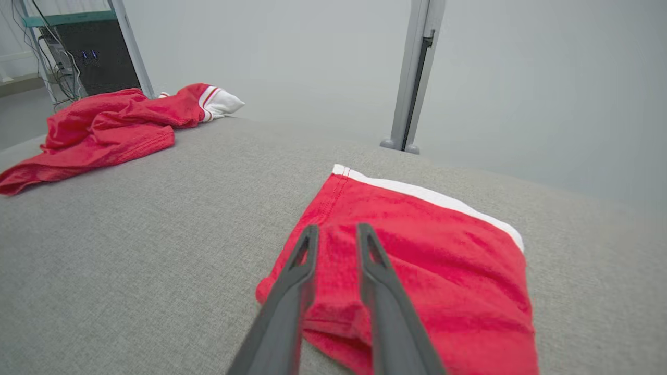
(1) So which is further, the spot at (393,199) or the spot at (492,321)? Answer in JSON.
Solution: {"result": "spot at (393,199)"}
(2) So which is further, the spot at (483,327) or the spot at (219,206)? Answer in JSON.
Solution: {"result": "spot at (219,206)"}
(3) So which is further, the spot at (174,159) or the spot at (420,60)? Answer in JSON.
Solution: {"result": "spot at (420,60)"}
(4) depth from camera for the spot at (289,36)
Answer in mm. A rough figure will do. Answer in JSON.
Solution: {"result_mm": 688}
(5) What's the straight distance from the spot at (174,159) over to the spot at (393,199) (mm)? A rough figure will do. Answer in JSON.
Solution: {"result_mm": 287}
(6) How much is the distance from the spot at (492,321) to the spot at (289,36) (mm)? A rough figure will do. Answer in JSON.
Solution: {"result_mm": 793}
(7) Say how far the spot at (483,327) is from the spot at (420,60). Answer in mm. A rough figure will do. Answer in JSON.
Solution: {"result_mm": 648}
